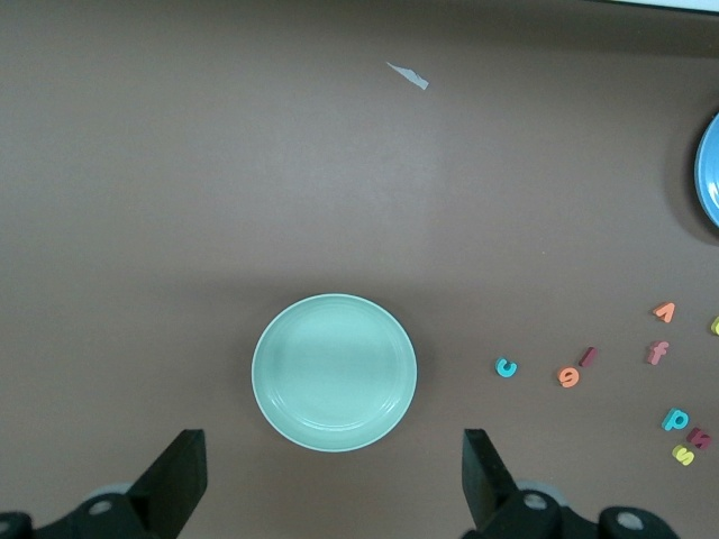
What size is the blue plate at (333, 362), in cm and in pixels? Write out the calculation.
Real size ≈ 19.7 cm
Edge pixels: (252, 372), (416, 372)
Size in pixels = 416 - 252 = 164 px
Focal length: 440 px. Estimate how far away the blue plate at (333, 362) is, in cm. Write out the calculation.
Distance from the camera = focal length × real size / size in pixels = 440 × 19.7 / 164 = 52.9 cm
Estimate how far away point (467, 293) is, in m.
0.541
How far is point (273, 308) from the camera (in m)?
0.532
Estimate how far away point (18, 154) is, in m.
0.496
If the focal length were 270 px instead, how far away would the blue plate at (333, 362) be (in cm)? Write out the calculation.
Distance from the camera = focal length × real size / size in pixels = 270 × 19.7 / 164 = 32.4 cm
